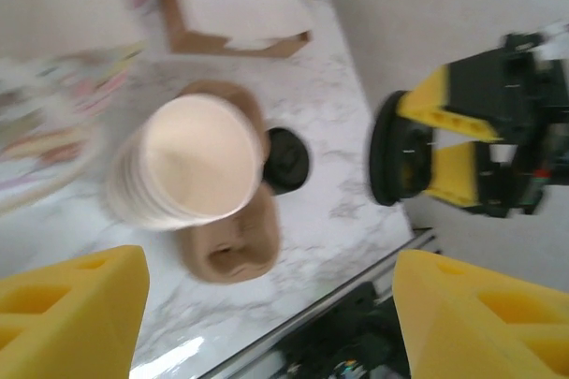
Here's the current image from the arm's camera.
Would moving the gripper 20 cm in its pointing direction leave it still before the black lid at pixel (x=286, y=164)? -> yes
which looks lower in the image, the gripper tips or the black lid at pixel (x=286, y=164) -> the gripper tips
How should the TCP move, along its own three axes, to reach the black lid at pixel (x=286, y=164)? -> right: 1.7 cm / down: 17.5 cm / forward: 34.5 cm
